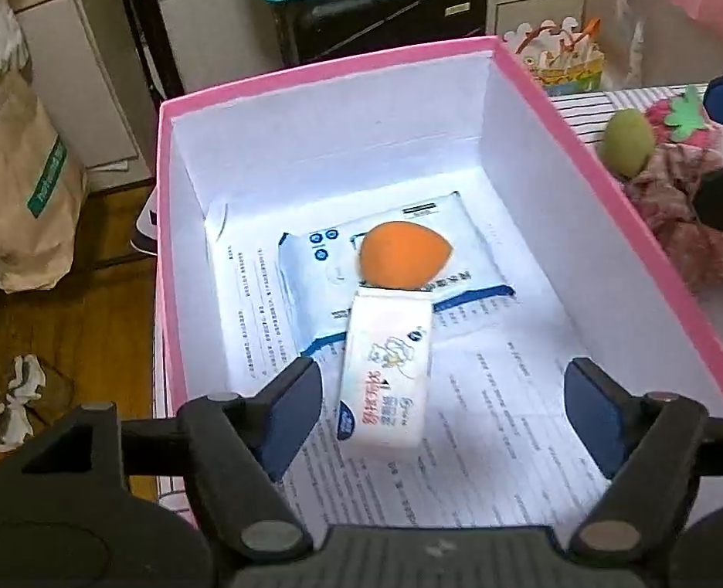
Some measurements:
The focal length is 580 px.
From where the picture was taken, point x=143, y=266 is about 1175mm away.
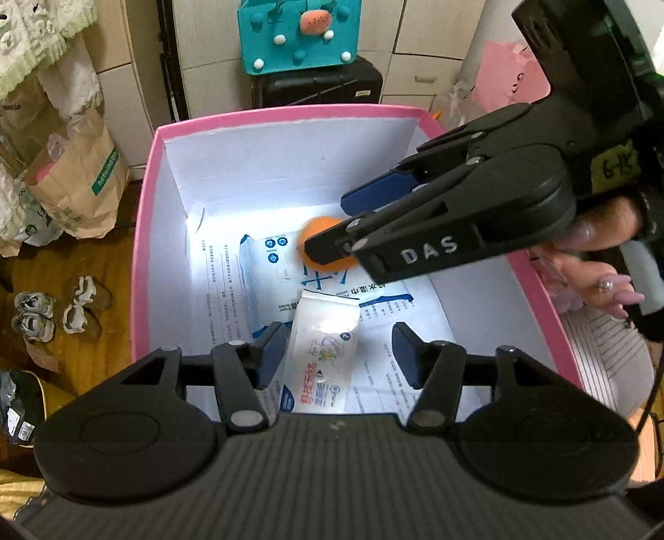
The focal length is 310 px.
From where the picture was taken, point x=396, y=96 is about 1062mm away.
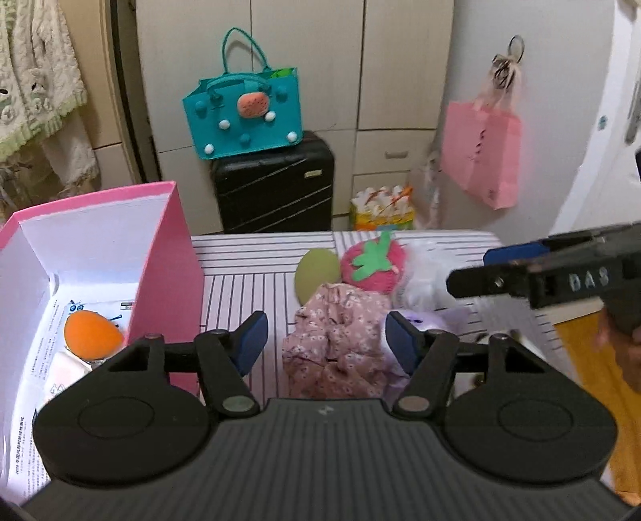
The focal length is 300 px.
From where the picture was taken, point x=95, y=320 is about 172mm away.
